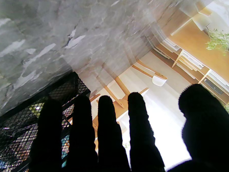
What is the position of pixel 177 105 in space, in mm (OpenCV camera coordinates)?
(222, 67, 484)

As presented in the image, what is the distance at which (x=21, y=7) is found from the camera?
8.6cm

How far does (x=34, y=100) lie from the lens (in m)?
0.192

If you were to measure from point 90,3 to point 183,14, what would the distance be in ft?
1.416

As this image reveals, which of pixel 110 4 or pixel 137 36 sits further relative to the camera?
pixel 137 36

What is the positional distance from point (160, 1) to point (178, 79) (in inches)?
14.10

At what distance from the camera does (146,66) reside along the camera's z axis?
556 mm

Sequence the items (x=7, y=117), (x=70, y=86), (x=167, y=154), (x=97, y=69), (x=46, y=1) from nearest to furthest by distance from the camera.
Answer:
1. (x=46, y=1)
2. (x=7, y=117)
3. (x=70, y=86)
4. (x=97, y=69)
5. (x=167, y=154)

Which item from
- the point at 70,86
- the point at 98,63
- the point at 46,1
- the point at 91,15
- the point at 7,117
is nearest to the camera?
the point at 46,1

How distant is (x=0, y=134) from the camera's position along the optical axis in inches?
7.18

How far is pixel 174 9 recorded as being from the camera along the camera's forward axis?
13.12 inches

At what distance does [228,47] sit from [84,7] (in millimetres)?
719

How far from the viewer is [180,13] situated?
1.356 feet

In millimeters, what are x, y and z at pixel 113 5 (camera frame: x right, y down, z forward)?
(-1, -87, 152)

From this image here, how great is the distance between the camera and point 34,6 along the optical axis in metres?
0.092

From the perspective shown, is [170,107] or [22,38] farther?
[170,107]

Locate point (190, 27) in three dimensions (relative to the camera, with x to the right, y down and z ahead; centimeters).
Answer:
(34.7, -26.6, 62.7)

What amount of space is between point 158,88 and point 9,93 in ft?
1.505

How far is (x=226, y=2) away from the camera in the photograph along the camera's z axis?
0.670 meters

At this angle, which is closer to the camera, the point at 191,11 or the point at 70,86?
the point at 70,86

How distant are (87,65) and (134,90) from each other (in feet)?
1.013

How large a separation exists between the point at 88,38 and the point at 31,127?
153mm

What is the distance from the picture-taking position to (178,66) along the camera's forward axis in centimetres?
54.6
